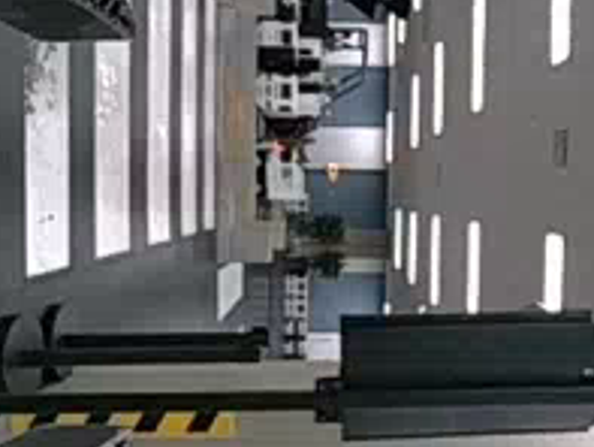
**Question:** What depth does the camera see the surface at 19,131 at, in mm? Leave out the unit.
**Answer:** 2487

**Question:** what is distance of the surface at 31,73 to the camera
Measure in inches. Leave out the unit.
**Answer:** 101.7

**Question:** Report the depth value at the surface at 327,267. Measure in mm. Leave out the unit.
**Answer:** 12540

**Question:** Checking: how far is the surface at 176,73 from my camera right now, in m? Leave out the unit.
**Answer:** 4.951

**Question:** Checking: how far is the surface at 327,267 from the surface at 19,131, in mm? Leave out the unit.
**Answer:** 10247

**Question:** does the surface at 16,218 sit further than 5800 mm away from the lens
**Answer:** no

